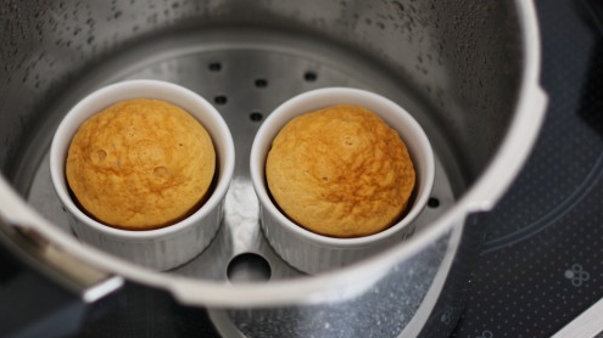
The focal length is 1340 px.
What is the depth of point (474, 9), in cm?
58.2
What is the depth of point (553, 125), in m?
0.67
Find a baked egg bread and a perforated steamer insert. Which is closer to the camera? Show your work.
Baked egg bread: pixel (140, 164), depth ≈ 59.5 cm
Perforated steamer insert: pixel (245, 105), depth ≈ 67.7 cm
Depths: 59.5 < 67.7
Closer: baked egg bread
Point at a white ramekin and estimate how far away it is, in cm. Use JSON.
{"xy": [157, 238], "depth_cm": 58.9}
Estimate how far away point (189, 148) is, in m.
0.60
